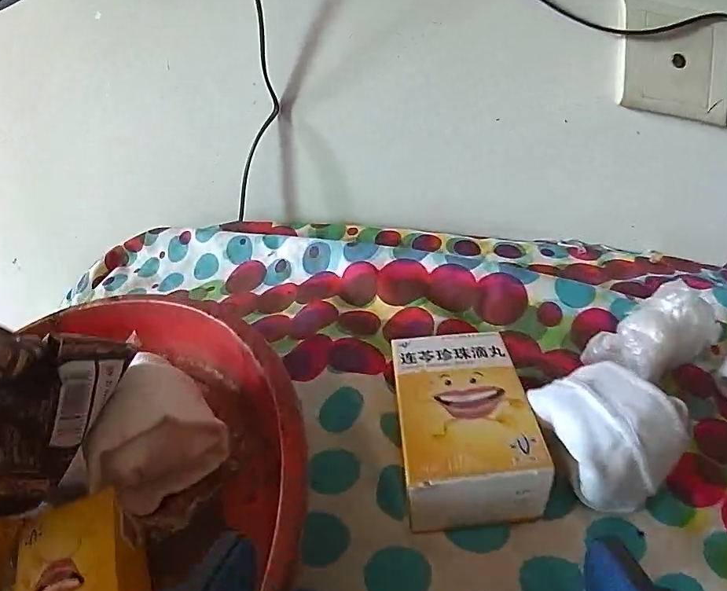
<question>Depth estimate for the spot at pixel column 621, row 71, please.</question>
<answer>Approx. 0.28 metres.</answer>
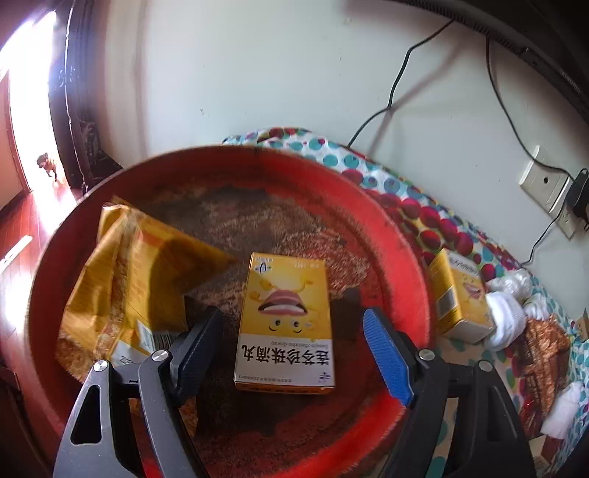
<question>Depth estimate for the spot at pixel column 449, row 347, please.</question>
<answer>Approx. 0.15 metres.</answer>
